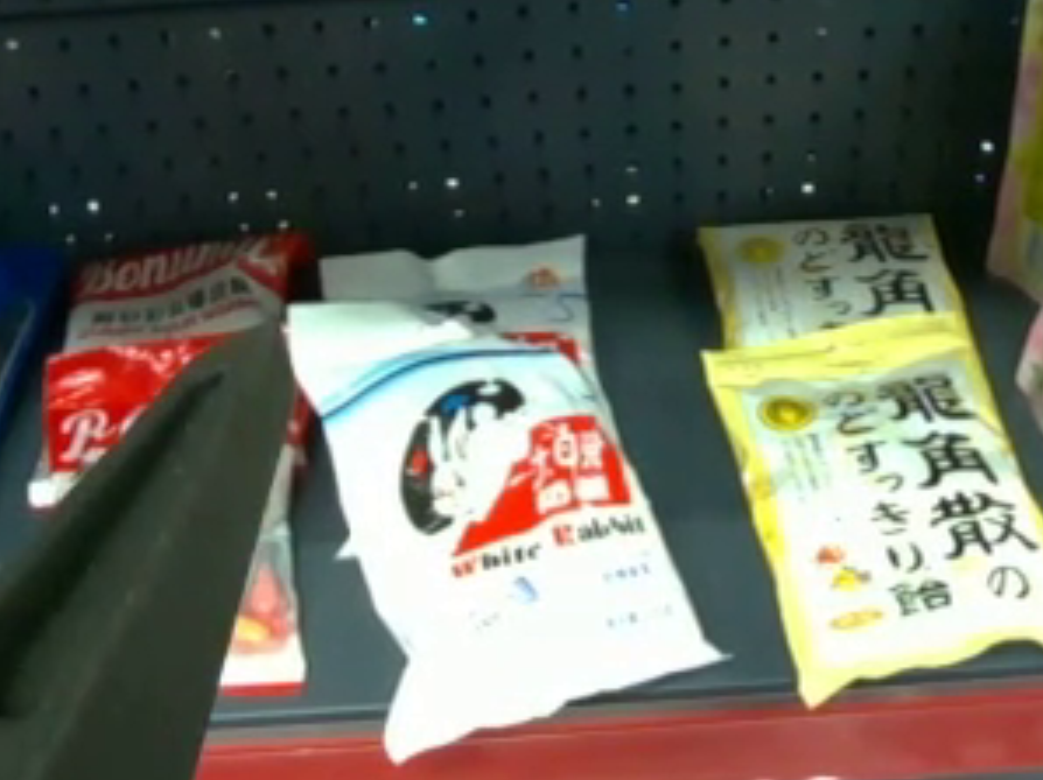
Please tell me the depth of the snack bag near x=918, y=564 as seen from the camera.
Approx. 46.7cm

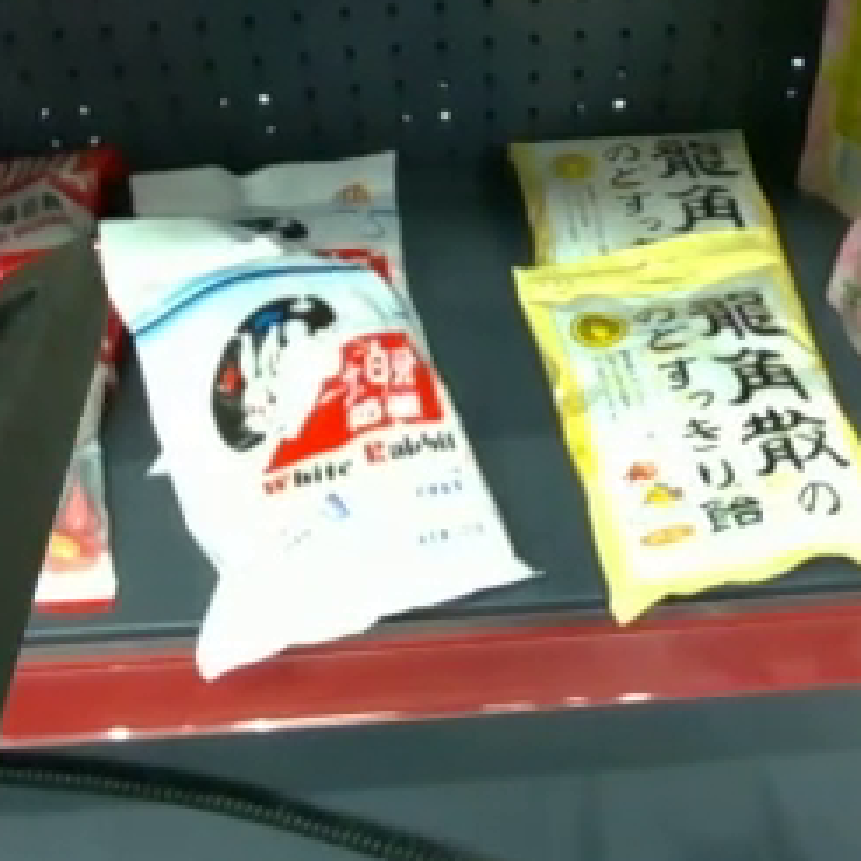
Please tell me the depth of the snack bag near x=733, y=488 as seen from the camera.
Approx. 46.4cm

